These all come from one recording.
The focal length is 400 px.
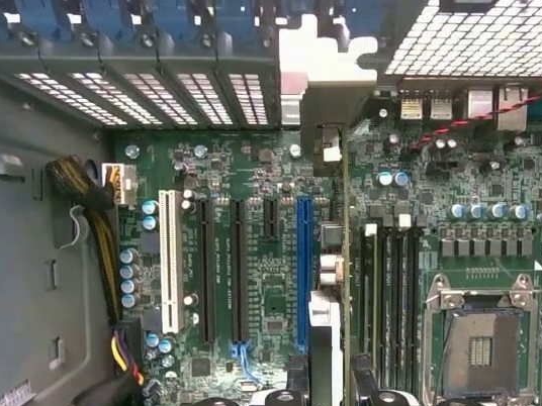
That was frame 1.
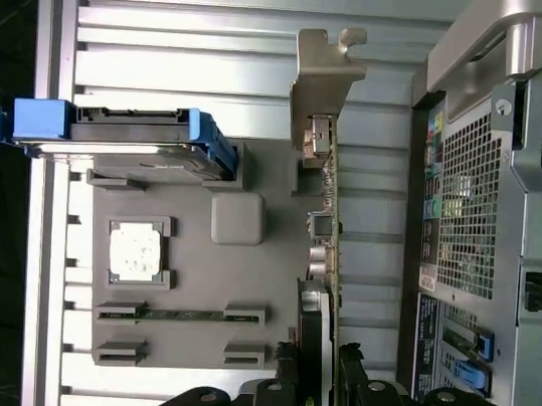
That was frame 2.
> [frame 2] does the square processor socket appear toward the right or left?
left
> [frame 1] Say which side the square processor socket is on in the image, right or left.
right
